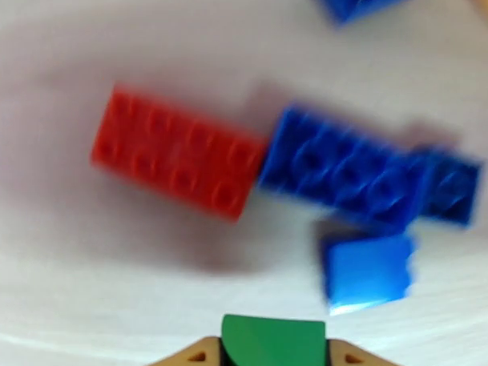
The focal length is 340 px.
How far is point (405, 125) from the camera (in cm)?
14.7
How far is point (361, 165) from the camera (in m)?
0.126
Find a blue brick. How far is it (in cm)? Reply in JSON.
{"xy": [336, 168], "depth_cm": 12.3}
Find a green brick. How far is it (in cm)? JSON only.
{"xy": [278, 357], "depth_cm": 7.3}
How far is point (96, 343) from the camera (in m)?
0.139
